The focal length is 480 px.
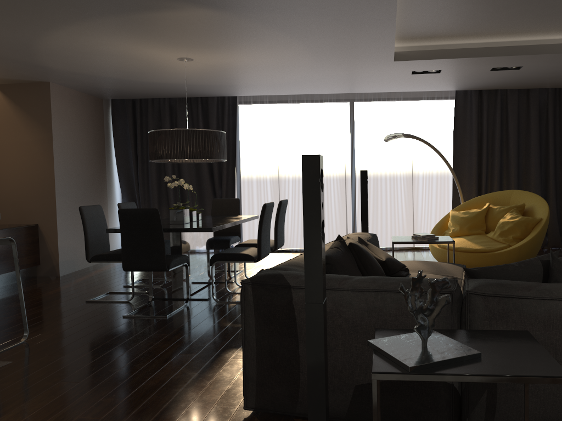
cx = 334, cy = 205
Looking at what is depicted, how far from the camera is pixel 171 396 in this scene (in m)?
2.65

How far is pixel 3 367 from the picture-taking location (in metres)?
3.13

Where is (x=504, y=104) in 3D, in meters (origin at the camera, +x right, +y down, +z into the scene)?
(2.65, -1.57, 7.53)

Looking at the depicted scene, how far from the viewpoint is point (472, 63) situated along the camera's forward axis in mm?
5637

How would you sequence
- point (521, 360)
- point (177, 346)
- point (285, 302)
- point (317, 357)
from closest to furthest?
point (521, 360) → point (317, 357) → point (285, 302) → point (177, 346)

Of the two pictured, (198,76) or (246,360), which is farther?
(198,76)

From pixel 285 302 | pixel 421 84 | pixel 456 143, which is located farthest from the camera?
pixel 456 143

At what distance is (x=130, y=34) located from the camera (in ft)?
14.0

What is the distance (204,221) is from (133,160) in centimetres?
322

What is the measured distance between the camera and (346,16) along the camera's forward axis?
12.8 feet

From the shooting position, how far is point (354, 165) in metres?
7.86

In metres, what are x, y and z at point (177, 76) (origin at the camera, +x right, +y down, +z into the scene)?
(-1.94, -1.60, 5.98)

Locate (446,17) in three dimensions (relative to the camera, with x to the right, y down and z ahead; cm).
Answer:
(107, -178, 457)

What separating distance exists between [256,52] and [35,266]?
161 inches

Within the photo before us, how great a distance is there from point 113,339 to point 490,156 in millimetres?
5969

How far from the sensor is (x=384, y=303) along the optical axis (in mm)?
2184

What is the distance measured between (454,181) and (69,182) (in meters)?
5.53

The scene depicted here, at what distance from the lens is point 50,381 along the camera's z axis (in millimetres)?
2889

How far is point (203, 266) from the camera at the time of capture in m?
5.39

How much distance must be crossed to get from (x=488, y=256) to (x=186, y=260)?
3197 millimetres

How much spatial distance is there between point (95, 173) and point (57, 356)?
4.50m

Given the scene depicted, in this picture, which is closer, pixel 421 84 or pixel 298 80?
pixel 298 80

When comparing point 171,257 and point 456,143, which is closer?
point 171,257
